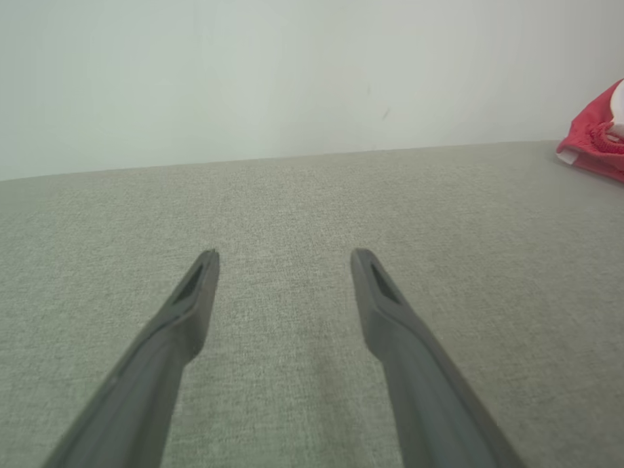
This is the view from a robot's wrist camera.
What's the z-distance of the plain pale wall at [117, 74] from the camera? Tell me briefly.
It's 43.8 cm away.
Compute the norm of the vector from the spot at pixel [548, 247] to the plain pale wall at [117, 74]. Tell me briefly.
I get 53.1 cm.
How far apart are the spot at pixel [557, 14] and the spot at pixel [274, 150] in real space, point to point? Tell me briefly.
About 48.1 cm apart.
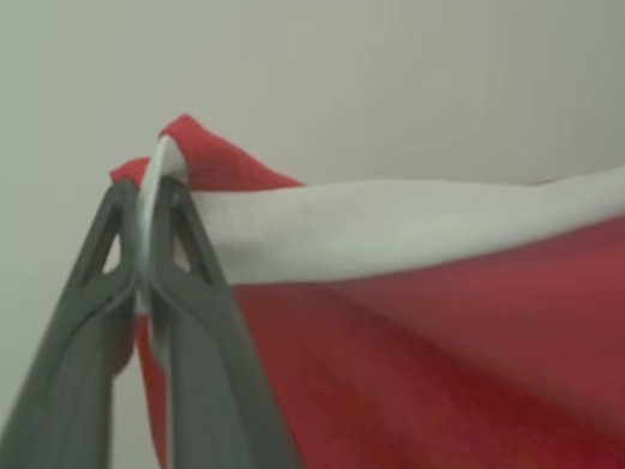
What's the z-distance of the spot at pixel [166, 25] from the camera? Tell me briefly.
It's 34.8 cm away.
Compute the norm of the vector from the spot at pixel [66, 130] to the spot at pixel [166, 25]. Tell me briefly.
I get 9.2 cm.
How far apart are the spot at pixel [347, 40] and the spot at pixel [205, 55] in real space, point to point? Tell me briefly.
About 9.9 cm apart.
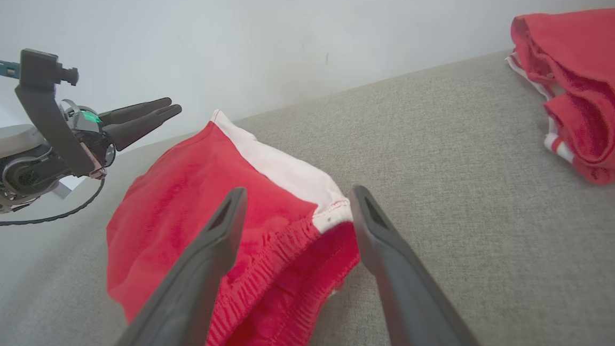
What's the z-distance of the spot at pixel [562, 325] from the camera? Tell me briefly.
It's 10.2 cm away.
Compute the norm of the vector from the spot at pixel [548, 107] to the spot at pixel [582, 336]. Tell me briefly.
I get 13.0 cm.
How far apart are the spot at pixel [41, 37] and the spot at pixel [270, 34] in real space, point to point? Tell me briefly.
About 59.3 cm apart.
